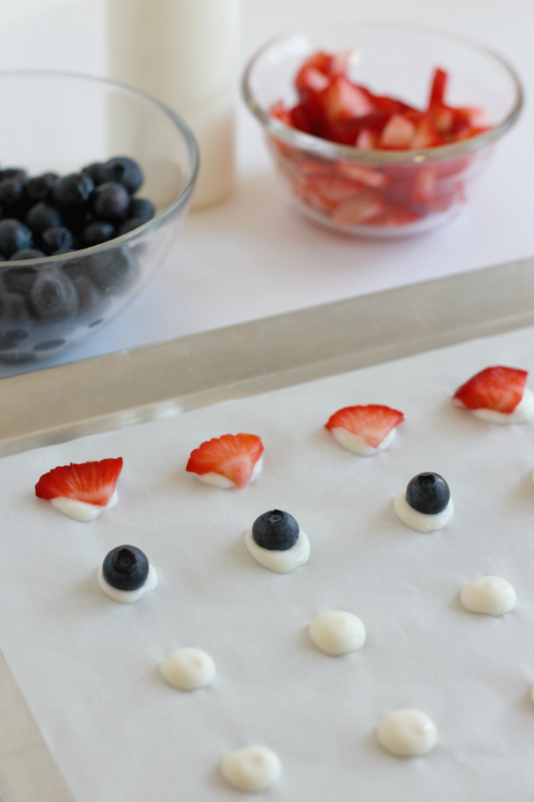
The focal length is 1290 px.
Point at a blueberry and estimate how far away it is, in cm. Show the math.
Location: (111, 270)
Endpoints: (82, 268), (138, 272)
Apparent size = sqrt((138 - 82)^2 + (272 - 268)^2) = 56 px
Physical size ≈ 1.9 cm
Depth = focal length * physical size / apparent size = 1290 * 1.9 / 56 = 43.8 cm
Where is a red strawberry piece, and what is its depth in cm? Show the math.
Location: (81, 481)
Endpoints: (36, 488), (118, 476)
Apparent size = sqrt((118 - 36)^2 + (488 - 476)^2) = 83 px
Physical size ≈ 2.6 cm
Depth = focal length * physical size / apparent size = 1290 * 2.6 / 83 = 40.4 cm
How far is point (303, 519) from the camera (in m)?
0.406
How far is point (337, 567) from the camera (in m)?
0.394
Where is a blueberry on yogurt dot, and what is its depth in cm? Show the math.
Location: (275, 530)
Endpoints: (252, 528), (298, 532)
Apparent size = sqrt((298 - 252)^2 + (532 - 528)^2) = 46 px
Physical size ≈ 1.4 cm
Depth = focal length * physical size / apparent size = 1290 * 1.4 / 46 = 39.3 cm
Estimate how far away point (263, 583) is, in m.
0.389
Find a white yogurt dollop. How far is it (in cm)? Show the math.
Location: (360, 443)
Endpoints: (335, 438), (390, 445)
Apparent size = sqrt((390 - 335)^2 + (445 - 438)^2) = 55 px
Physical size ≈ 1.8 cm
Depth = focal length * physical size / apparent size = 1290 * 1.8 / 55 = 42.2 cm
